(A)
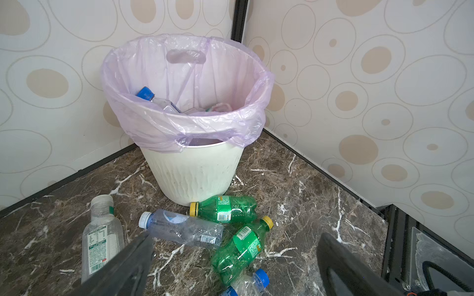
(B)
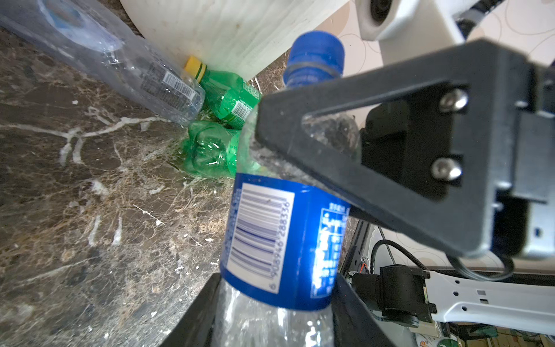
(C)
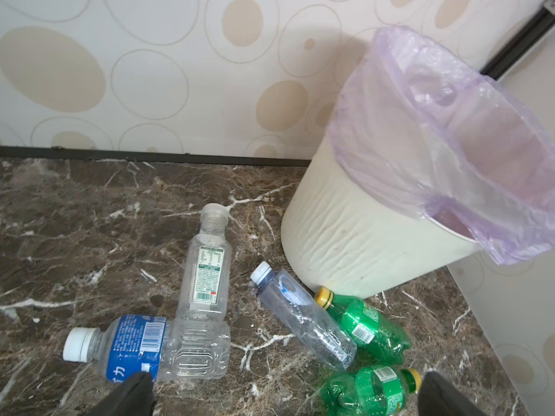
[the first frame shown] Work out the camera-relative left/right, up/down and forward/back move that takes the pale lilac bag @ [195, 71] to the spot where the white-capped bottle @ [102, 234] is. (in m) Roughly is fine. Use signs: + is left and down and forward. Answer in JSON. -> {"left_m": 0.15, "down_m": 0.33, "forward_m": -0.09}
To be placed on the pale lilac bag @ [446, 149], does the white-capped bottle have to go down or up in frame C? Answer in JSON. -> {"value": "up"}
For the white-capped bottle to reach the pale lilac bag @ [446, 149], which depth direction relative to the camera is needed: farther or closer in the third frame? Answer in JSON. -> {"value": "closer"}
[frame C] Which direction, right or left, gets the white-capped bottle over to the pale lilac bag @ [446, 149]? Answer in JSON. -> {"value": "right"}
